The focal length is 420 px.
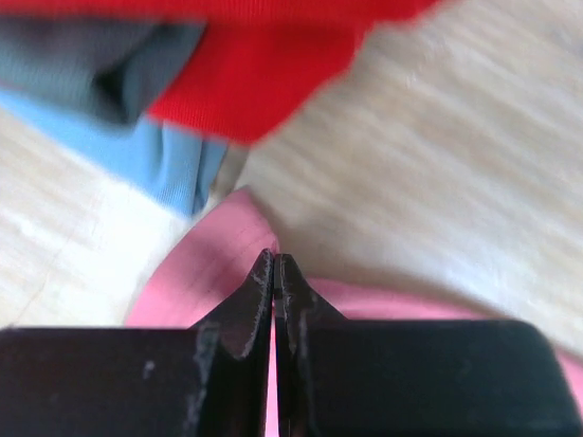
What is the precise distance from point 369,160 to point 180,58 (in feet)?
0.27

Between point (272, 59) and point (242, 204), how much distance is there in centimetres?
7.8

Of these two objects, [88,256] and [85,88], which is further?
[88,256]

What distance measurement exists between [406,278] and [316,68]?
0.320ft

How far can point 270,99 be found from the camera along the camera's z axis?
90 millimetres

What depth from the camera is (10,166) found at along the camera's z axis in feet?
0.56

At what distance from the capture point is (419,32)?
0.14 metres

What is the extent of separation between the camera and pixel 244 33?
0.08 meters

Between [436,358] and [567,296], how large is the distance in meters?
0.15

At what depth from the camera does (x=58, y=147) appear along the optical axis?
164mm

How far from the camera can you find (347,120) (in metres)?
0.15

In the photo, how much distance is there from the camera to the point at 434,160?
0.14 m

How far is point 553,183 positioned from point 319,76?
0.334 feet

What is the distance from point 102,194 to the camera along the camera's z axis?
16.6 centimetres

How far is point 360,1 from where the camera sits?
2.47 inches

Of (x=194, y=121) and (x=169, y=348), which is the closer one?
(x=169, y=348)

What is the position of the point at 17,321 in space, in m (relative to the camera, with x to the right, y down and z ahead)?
(-0.126, 0.047, 0.188)

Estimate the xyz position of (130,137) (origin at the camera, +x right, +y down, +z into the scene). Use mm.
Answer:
(-50, -25, 127)

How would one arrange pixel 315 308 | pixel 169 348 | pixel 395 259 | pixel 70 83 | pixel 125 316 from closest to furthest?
pixel 169 348 → pixel 70 83 → pixel 315 308 → pixel 395 259 → pixel 125 316

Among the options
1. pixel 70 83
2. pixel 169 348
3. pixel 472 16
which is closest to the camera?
pixel 169 348

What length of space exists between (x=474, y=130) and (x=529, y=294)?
0.06 metres

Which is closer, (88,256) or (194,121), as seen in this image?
(194,121)

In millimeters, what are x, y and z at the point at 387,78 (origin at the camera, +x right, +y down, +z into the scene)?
(33, -47, 140)
